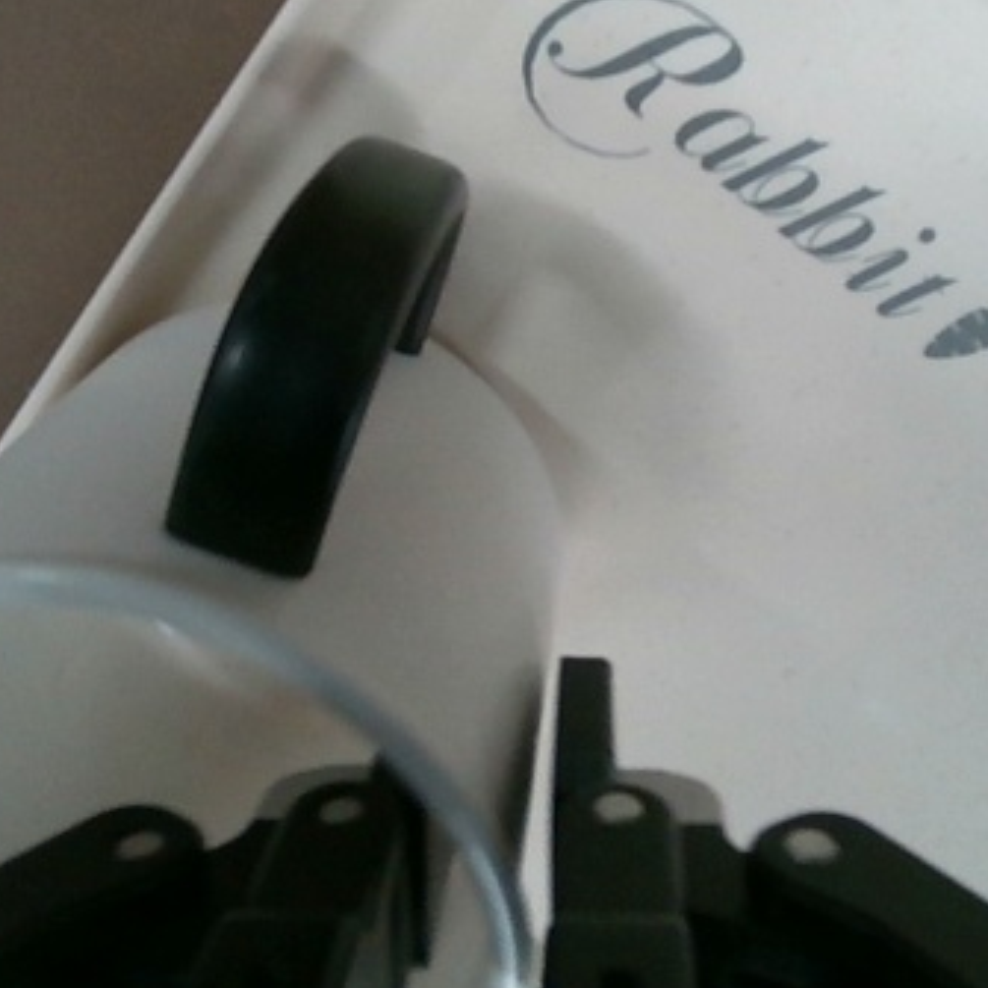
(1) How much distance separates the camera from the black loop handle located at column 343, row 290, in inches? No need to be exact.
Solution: 5 in
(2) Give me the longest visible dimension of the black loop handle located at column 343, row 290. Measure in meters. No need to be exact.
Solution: 0.05 m
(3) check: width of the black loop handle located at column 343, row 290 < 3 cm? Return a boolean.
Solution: True
